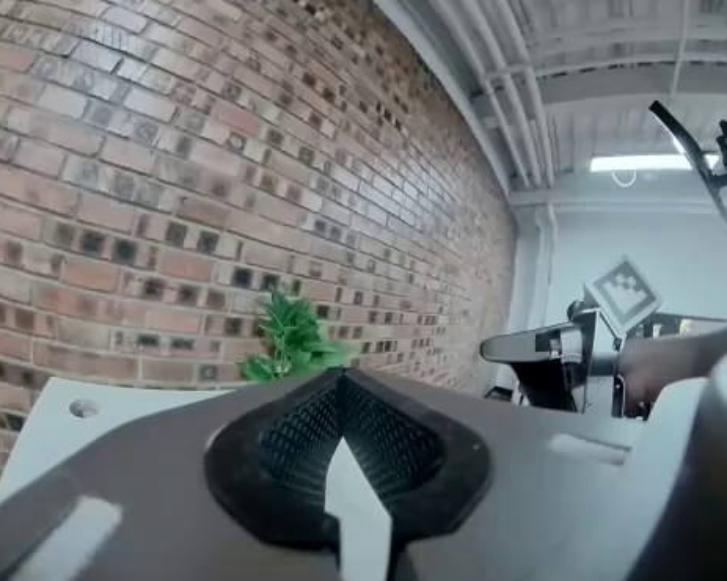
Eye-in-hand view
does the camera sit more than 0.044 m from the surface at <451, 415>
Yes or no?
Yes.

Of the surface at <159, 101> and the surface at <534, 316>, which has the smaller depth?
The surface at <159, 101>.

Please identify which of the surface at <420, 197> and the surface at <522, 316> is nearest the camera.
The surface at <420, 197>.

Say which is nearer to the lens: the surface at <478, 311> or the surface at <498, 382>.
The surface at <478, 311>.

